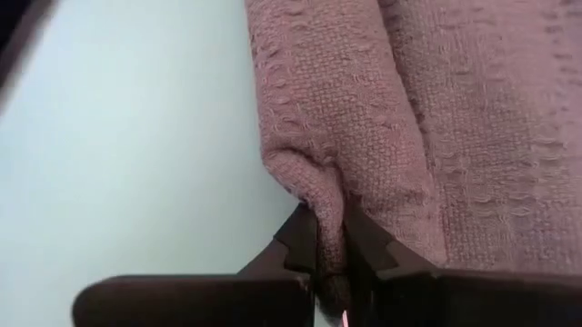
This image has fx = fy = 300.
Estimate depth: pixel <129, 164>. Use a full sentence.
Relative to the camera, pixel <129, 164> sits at a depth of 14.1cm.
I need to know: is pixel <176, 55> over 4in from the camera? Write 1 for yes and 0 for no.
1
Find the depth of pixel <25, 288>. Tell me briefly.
The range from the camera to pixel <25, 288> is 13.6cm.
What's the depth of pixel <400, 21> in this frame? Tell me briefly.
Pixel <400, 21> has a depth from the camera of 12.3cm.
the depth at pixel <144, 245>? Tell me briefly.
The camera is separated from pixel <144, 245> by 13.2cm.
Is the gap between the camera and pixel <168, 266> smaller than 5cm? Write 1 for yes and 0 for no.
0
